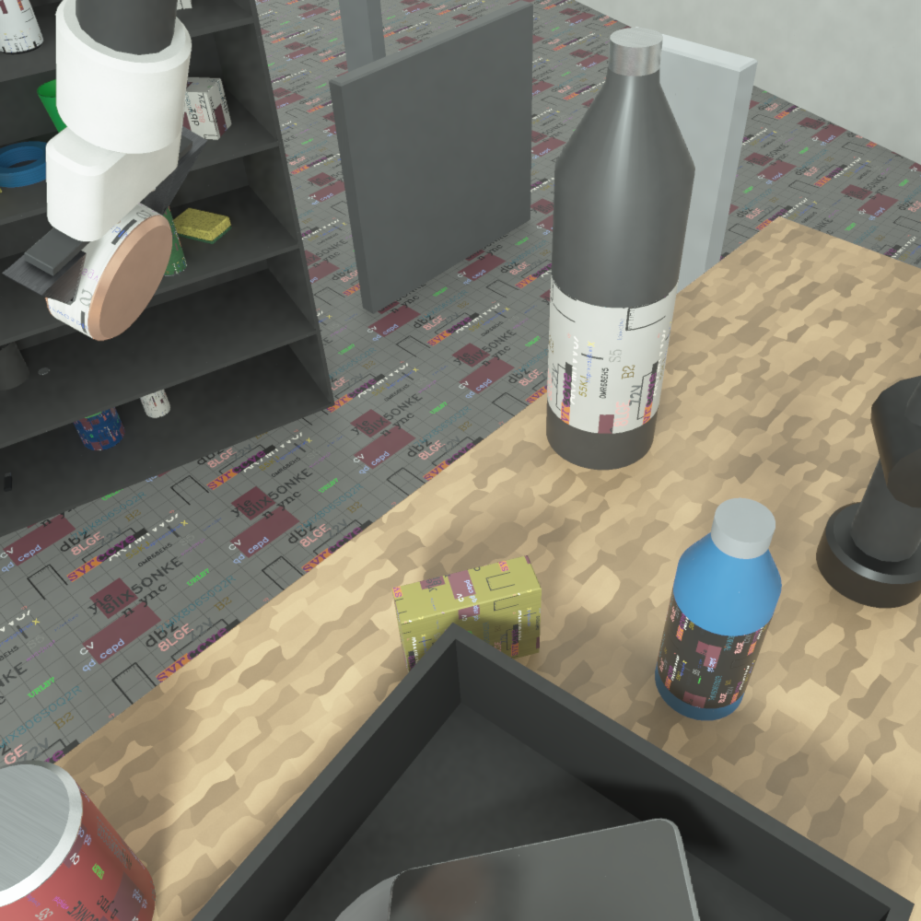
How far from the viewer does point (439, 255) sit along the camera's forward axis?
224.1 centimetres

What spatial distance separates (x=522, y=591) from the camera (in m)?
0.524

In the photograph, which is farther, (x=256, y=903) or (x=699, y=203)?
(x=699, y=203)

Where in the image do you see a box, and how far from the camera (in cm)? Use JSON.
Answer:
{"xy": [473, 607], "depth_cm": 52.1}

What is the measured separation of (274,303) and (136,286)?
1360 millimetres

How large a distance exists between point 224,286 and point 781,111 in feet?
6.484

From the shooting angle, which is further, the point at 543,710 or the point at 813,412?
the point at 813,412

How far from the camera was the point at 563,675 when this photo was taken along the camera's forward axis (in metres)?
0.564

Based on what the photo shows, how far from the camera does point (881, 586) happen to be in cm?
56.9

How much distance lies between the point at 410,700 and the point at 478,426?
4.602 feet

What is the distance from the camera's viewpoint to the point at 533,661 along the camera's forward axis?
57.2 centimetres

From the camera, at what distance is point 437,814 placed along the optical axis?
502 millimetres

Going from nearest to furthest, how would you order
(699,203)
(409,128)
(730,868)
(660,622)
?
(730,868)
(660,622)
(699,203)
(409,128)

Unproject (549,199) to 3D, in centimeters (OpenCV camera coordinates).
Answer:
(25.7, -75.4, 252.7)

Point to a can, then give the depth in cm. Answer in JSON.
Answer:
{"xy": [119, 275], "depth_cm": 49.9}

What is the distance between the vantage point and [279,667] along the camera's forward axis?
0.578 metres

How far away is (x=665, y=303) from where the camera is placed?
593 millimetres

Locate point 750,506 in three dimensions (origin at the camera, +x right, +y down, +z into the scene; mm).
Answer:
(150, 24, 452)

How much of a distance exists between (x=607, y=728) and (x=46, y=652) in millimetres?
1340
